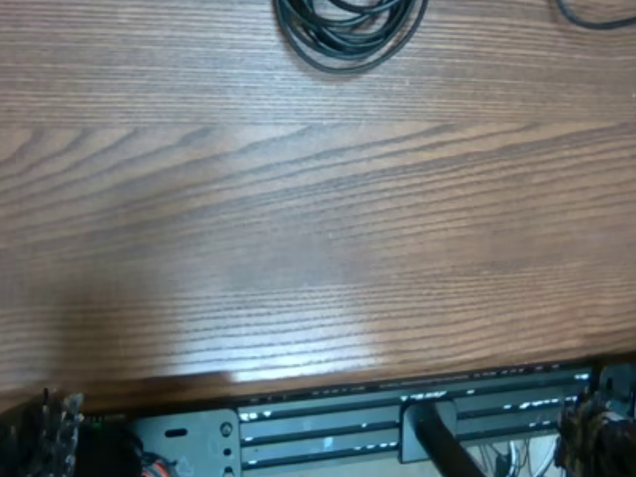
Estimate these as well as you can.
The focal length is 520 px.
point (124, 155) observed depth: 14.0 in
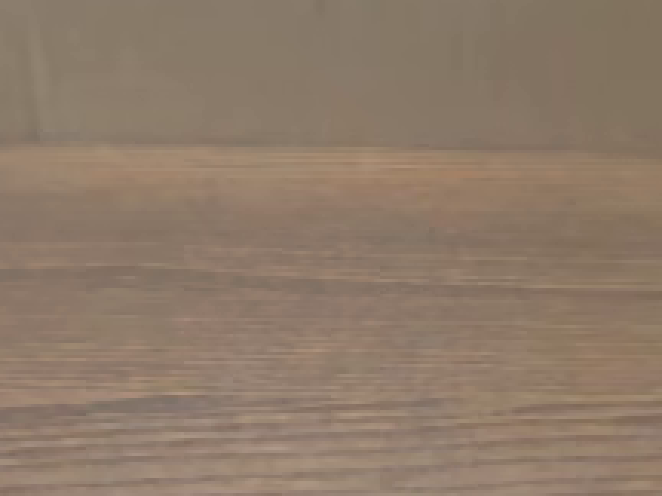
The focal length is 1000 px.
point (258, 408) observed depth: 15.9 in
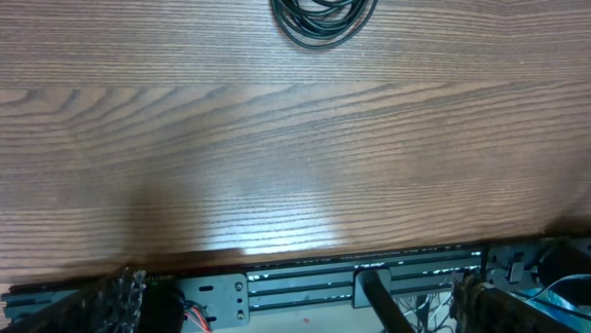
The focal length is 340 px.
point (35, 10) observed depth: 11.9 in
